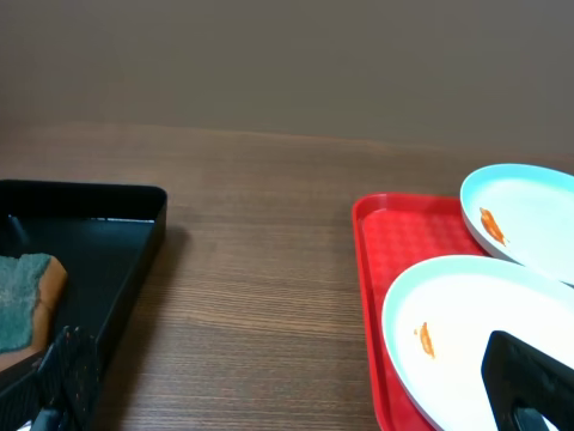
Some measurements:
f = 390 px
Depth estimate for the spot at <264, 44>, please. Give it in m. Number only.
0.530
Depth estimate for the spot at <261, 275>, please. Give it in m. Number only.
0.339
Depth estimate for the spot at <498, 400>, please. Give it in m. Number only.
0.088
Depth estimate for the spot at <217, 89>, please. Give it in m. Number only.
0.570
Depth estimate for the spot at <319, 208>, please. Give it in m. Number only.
0.429
